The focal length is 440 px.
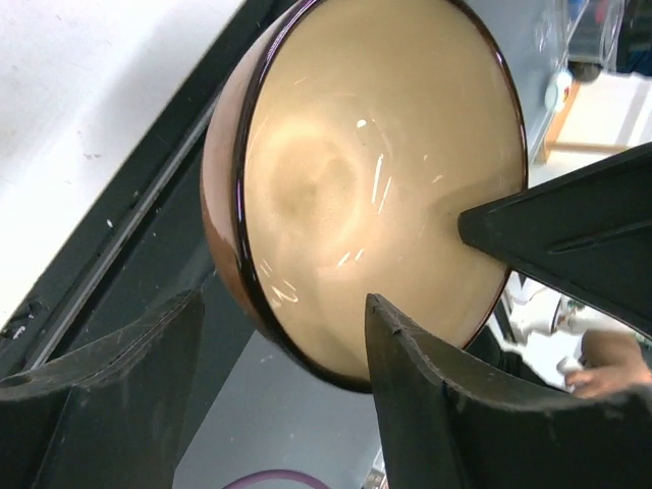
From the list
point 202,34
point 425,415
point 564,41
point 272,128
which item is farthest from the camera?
point 564,41

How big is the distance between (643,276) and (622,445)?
0.139 metres

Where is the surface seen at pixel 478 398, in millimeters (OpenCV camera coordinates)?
(21, 21, 61)

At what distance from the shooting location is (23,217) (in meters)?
0.206

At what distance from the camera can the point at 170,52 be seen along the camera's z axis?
0.245m

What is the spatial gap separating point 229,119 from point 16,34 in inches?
5.87

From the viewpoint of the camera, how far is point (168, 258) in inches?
10.96

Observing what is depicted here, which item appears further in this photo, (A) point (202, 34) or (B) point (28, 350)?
(A) point (202, 34)

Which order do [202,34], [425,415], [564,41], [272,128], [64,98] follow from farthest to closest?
[564,41] → [202,34] → [64,98] → [272,128] → [425,415]

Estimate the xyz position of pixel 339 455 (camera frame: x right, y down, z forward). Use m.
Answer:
(0.016, 0.259, 0.537)

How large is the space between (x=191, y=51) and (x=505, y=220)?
0.198 metres

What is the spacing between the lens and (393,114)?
183 mm

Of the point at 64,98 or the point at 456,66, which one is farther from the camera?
the point at 64,98

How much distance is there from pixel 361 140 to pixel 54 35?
152 mm

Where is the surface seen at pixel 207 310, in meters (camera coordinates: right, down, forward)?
(-0.086, 0.048, 0.314)

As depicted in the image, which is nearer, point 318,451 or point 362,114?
point 362,114

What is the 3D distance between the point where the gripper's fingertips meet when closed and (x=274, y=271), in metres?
0.011

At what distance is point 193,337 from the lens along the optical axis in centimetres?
13.2

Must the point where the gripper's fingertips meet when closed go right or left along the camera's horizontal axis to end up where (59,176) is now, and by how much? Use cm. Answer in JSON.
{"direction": "left", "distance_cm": 12.1}

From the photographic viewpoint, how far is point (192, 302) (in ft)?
0.429

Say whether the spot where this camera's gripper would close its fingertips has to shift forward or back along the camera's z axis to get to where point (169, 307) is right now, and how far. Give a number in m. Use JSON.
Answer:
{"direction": "back", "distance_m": 0.028}

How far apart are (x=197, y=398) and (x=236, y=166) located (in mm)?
269

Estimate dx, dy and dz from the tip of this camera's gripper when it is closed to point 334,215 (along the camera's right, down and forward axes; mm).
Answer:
(18, -31, 34)

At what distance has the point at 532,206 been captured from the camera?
0.170 metres

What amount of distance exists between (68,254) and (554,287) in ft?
0.763

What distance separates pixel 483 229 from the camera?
179 millimetres

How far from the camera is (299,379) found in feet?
1.396
